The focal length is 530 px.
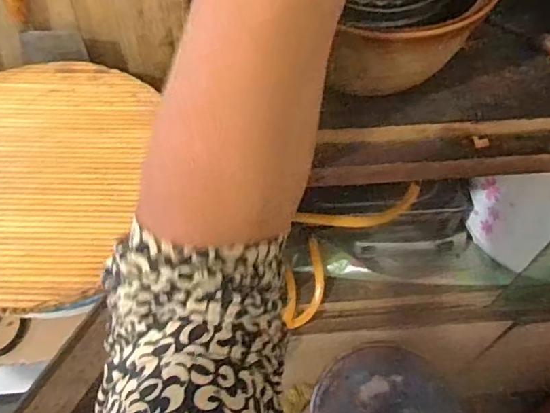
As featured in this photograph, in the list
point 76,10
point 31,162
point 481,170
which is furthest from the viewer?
point 76,10

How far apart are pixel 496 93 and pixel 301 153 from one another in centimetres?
37.1

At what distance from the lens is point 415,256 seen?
874mm

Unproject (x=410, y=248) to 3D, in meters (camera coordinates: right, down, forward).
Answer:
(0.225, 0.072, 0.878)

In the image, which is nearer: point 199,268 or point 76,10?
point 199,268

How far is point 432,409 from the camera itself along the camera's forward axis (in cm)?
83.2

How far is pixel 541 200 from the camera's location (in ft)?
2.393

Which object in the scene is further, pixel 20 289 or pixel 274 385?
pixel 20 289

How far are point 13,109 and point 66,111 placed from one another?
78mm

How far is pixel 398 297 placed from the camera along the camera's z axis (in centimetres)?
86.9

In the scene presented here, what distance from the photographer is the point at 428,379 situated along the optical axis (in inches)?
33.52

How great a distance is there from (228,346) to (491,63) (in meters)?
0.459

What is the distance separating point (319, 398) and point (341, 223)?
0.287 meters

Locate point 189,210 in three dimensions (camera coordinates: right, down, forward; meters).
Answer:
(-0.037, 0.002, 0.227)

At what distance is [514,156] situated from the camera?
0.530 metres

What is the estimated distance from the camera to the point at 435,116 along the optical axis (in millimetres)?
516

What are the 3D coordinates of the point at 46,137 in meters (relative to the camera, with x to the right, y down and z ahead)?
(-0.350, -0.104, 0.824)

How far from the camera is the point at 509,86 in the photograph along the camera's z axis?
1.789 ft

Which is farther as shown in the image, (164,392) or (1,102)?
(1,102)

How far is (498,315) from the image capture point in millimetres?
898

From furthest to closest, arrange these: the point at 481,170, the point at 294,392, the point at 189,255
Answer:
the point at 294,392, the point at 481,170, the point at 189,255

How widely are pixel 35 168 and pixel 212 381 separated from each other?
0.685 meters

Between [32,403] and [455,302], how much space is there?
2.327 ft
